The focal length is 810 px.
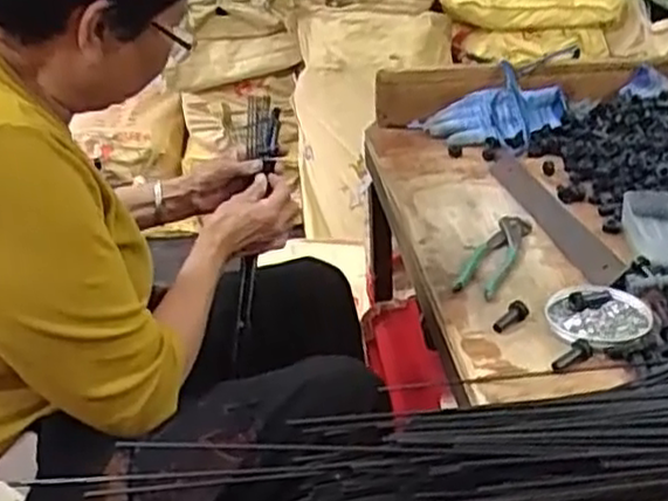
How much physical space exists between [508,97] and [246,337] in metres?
0.486

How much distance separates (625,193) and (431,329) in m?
0.411

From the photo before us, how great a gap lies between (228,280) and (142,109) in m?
1.809

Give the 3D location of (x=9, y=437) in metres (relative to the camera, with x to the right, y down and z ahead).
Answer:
(-0.293, 0.168, 0.756)

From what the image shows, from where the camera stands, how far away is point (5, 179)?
0.620 meters

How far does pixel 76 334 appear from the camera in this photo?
0.696m

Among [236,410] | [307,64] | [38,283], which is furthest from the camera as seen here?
[307,64]

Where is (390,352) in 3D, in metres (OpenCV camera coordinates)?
(0.079, 0.142, 1.138)

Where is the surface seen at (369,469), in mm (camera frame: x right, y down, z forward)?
(23, 140, 527)

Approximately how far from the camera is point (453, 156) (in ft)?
3.500

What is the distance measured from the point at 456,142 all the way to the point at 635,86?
0.272 m

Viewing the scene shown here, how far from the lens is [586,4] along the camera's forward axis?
197.8cm

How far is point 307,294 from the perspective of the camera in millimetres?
1089

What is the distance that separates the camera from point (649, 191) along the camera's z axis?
871 mm

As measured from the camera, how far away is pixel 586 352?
0.666 m

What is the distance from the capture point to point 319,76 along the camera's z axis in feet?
7.135

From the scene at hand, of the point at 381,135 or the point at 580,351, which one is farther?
the point at 381,135

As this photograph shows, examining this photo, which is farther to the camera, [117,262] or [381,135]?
[381,135]

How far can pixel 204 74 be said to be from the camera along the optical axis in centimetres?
220.9

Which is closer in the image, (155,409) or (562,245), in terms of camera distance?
(155,409)

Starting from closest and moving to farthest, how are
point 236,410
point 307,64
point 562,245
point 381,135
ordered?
point 236,410 → point 562,245 → point 381,135 → point 307,64

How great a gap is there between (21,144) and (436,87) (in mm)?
678

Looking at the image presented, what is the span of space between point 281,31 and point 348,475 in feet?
5.770
